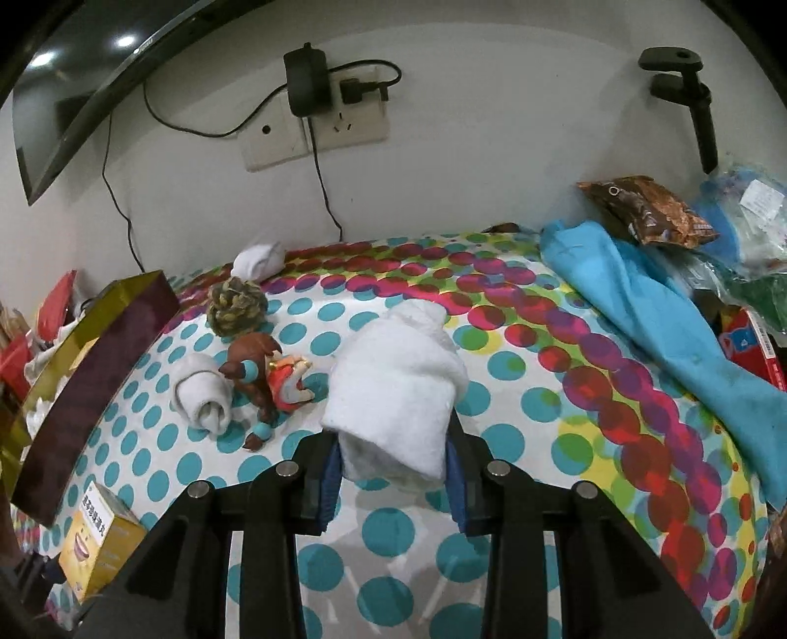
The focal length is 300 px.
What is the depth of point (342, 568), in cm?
10.6
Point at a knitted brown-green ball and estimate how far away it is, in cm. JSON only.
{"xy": [236, 305], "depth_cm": 21.4}
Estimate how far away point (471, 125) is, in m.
0.249
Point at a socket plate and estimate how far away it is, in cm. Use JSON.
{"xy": [319, 126], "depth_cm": 25.8}
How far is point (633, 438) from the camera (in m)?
0.122
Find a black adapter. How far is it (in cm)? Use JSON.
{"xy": [308, 81], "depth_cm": 19.1}
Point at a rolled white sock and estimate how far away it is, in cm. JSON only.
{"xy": [398, 378], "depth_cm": 10.5}
